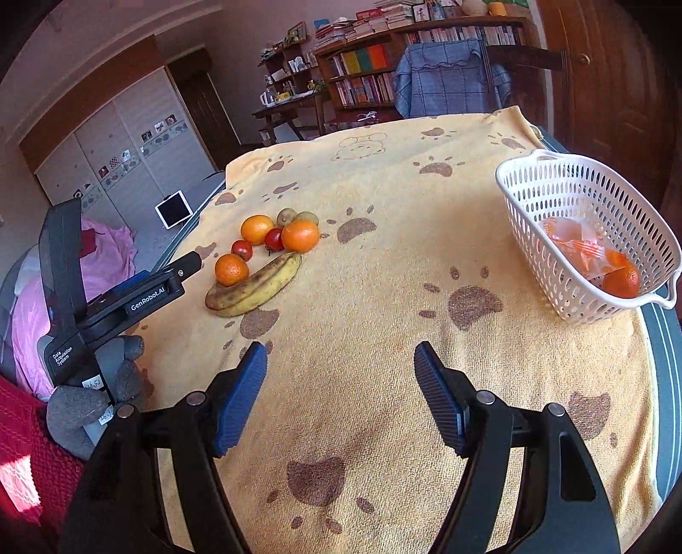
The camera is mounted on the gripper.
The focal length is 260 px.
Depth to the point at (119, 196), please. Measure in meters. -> 2.49
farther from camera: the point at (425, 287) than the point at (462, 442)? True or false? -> True.
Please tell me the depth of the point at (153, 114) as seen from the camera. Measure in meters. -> 2.32
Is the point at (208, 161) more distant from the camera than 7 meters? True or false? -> False.
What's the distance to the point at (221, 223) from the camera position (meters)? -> 0.40
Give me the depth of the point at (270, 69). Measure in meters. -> 2.19
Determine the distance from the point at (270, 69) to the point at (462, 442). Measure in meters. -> 3.31
